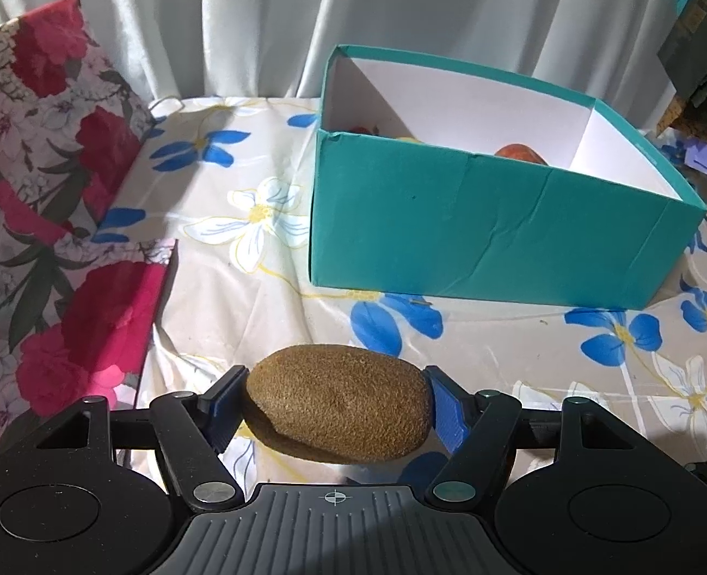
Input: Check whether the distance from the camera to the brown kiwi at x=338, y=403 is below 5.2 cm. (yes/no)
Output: No
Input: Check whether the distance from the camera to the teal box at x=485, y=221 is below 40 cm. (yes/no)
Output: Yes
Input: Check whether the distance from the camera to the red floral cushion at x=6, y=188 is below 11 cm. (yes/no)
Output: No
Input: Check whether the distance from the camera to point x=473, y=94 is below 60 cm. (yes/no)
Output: Yes
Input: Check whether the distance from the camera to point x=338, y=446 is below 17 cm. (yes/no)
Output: Yes
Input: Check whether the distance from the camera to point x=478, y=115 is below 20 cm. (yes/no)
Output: No
